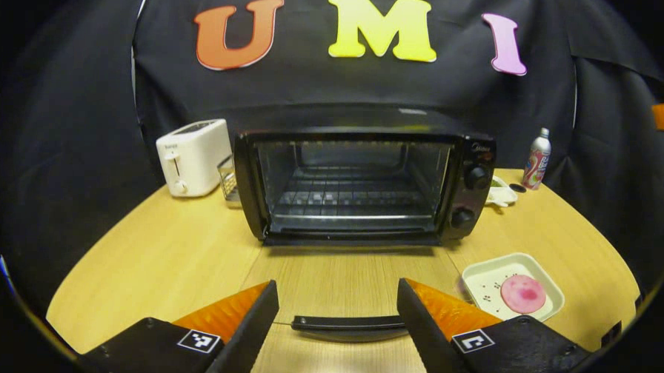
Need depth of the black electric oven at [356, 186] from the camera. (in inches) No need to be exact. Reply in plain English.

In camera coordinates, the black electric oven at [356, 186] has a depth of 17 inches.

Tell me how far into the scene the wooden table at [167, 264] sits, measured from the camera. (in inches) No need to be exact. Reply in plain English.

The wooden table at [167, 264] sits 12 inches from the camera.

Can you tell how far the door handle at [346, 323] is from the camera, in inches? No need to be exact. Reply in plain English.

In this image, the depth of the door handle at [346, 323] is roughly 8 inches.

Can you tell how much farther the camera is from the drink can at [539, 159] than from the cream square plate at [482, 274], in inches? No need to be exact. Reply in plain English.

The distance from the camera to the drink can at [539, 159] exceeds that to the cream square plate at [482, 274] by 7 inches.

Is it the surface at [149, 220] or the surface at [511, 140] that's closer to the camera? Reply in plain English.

Of the surface at [149, 220] and the surface at [511, 140], the lower depth value goes to the surface at [149, 220].

